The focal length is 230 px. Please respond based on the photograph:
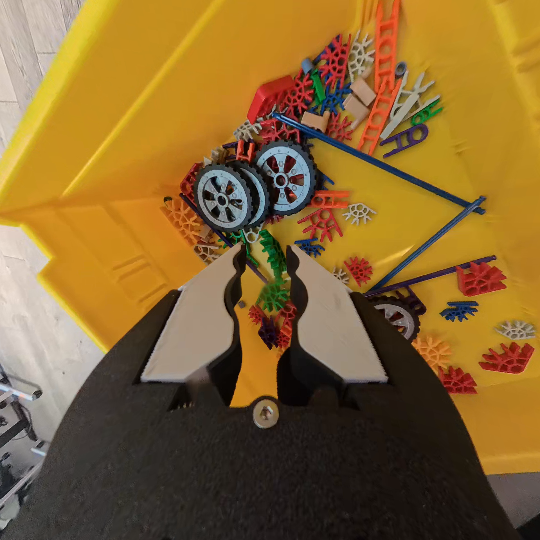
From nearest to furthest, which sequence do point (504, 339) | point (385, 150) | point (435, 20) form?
point (435, 20) → point (385, 150) → point (504, 339)

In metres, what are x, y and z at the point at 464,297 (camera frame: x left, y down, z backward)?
(-0.135, 0.019, -0.158)

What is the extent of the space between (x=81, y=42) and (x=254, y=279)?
15.2cm

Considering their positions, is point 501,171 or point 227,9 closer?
point 227,9

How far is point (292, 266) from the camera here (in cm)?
12.7

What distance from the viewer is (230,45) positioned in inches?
3.52

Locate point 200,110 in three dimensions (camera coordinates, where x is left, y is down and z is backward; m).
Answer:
(0.035, -0.080, -0.113)

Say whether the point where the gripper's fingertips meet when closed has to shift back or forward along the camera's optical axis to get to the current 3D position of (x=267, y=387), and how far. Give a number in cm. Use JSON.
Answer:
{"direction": "forward", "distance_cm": 3.6}

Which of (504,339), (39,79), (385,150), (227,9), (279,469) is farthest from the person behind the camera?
(39,79)

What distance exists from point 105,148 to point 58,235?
0.053m

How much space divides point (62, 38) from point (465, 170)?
1.297 metres

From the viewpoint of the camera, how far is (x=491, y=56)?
3.39 inches

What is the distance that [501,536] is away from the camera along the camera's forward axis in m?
0.039

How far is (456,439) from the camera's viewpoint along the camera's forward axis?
0.169ft

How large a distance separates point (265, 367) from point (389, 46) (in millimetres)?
227

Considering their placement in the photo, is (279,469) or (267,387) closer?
(279,469)

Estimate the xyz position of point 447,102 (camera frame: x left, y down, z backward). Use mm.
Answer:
(-93, -88, -119)

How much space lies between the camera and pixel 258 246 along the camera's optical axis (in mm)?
180

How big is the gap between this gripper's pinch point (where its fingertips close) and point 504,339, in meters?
0.180

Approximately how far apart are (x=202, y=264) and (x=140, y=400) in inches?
5.47

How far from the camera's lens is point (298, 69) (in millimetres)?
128

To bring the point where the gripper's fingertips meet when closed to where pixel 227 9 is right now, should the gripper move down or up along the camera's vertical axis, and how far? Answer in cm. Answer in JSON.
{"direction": "up", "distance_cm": 7.3}

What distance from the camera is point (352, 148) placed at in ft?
0.436

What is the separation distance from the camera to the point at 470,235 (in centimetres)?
14.2

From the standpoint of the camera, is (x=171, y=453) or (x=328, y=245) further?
(x=328, y=245)

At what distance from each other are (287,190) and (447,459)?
5.59 inches

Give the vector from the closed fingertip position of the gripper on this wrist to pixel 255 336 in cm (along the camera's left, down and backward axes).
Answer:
(1.3, 7.4, -5.3)
